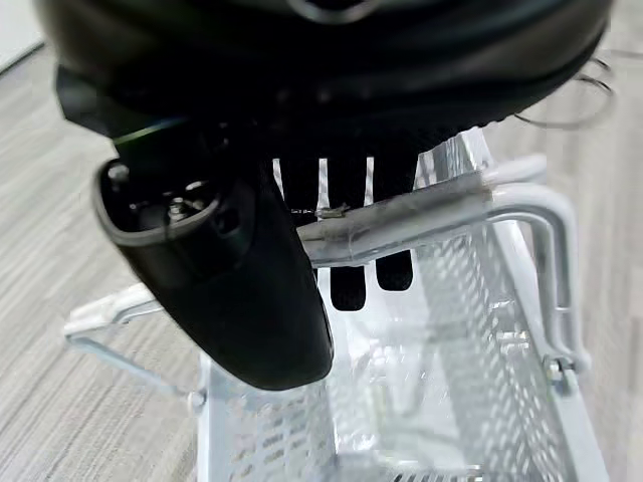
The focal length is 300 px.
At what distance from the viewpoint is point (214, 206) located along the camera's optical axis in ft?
0.178

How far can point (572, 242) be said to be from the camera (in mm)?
89

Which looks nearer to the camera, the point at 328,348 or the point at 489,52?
the point at 489,52

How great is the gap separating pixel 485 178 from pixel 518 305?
143 mm

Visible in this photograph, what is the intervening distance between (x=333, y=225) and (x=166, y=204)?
5.0cm

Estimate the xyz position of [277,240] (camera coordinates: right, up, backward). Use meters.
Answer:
(-0.009, 0.002, -0.066)

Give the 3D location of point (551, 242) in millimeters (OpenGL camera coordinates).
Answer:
(70, 3, -91)

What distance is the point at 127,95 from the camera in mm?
49

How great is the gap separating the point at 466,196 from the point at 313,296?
0.050m

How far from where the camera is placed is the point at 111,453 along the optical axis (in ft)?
1.718

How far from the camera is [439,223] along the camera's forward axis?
8.7 cm

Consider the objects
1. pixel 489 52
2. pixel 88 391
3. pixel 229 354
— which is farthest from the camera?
pixel 88 391

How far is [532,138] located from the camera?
79.5 cm

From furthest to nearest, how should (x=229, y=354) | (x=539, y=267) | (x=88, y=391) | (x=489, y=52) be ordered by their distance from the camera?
(x=88, y=391)
(x=539, y=267)
(x=229, y=354)
(x=489, y=52)

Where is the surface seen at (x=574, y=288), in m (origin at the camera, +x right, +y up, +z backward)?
(0.091, -0.014, -0.109)

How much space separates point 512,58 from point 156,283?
0.075 metres

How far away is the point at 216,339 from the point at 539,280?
11.5 centimetres

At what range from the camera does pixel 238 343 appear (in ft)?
0.250

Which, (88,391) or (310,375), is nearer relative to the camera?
(310,375)

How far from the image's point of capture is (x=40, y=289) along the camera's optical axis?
2.508 ft

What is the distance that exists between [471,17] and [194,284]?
0.064 metres

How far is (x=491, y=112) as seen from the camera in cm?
5.6

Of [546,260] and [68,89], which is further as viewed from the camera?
[546,260]
